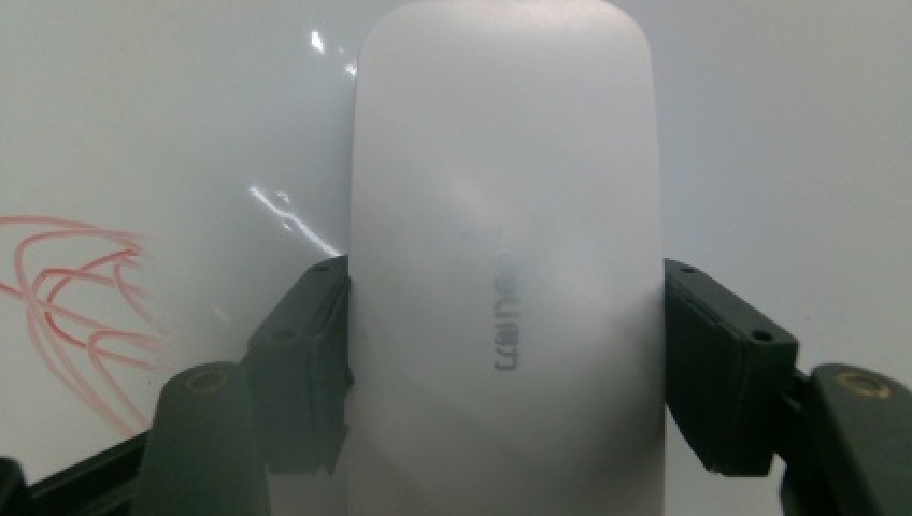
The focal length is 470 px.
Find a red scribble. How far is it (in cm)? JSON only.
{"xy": [59, 342], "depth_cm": 12.1}
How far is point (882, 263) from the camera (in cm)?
13.8
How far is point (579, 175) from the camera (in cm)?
8.6
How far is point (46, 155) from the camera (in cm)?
12.6
